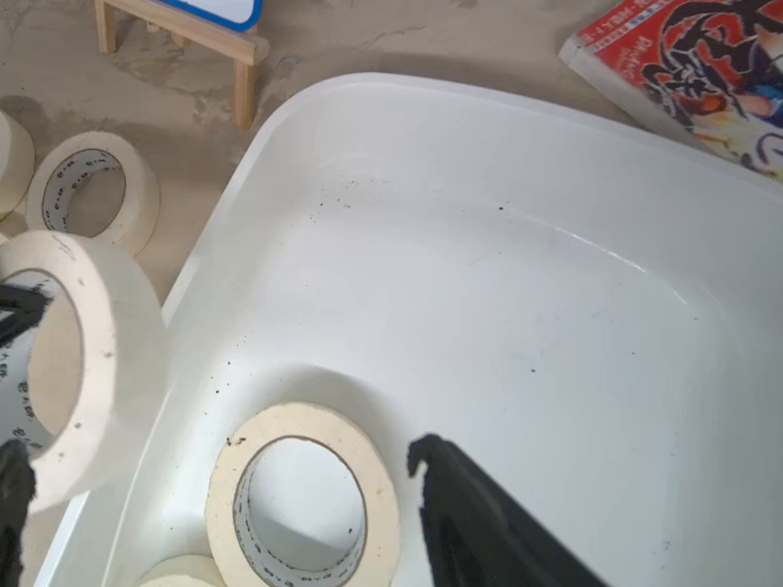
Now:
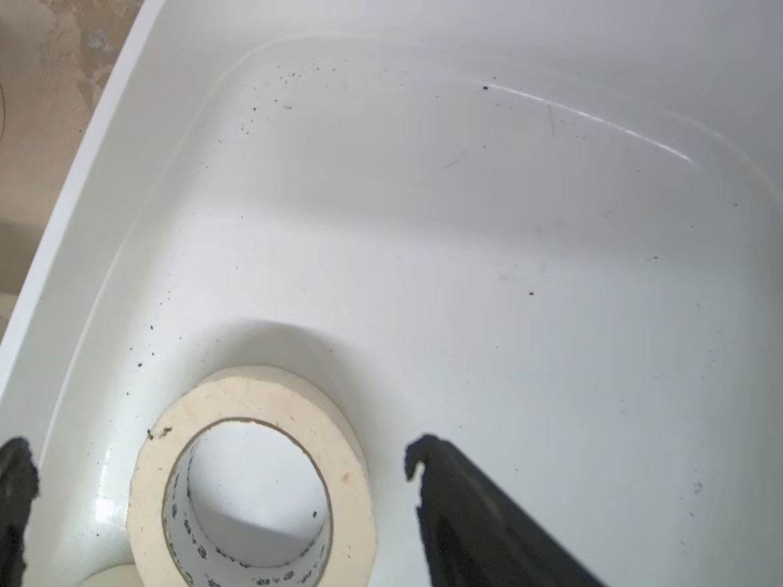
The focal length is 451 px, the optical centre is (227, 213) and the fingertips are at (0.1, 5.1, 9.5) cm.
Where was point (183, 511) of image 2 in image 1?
[245, 512]
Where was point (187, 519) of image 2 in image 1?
[248, 520]
